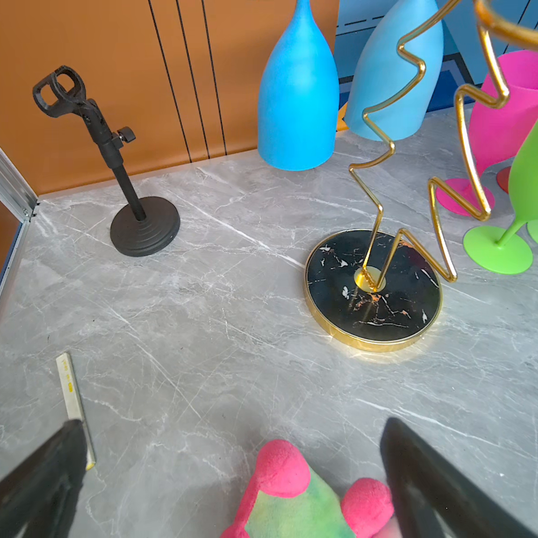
What horizontal-and-vertical displacement aligns the gripper with the plush toy?
a: left 44 millimeters, then up 162 millimeters
b: left 44 millimeters, then down 162 millimeters
c: right 44 millimeters, then up 162 millimeters
d: right 44 millimeters, then down 162 millimeters
d
Give the straight-line distance between the black clamp stand at pixel (145, 227) and the tool tip.
a: 210 millimeters
b: 409 millimeters
b
Tell me the distance from the camera to the plush toy.
a: 1528 millimeters
b: 423 millimeters
c: 223 millimeters
d: 805 millimeters
c
